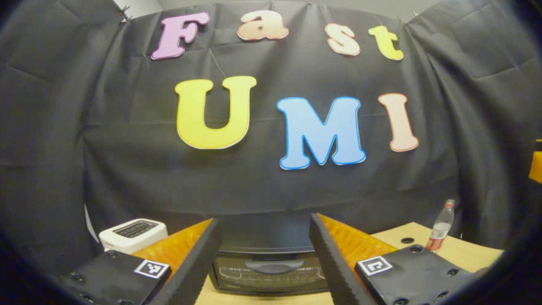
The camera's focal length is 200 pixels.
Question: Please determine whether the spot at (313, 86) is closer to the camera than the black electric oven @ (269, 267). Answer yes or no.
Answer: No

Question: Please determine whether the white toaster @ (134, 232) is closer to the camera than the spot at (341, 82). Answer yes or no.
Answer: Yes

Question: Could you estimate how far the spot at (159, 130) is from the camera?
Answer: 711 mm

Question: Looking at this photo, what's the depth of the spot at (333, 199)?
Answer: 727 mm

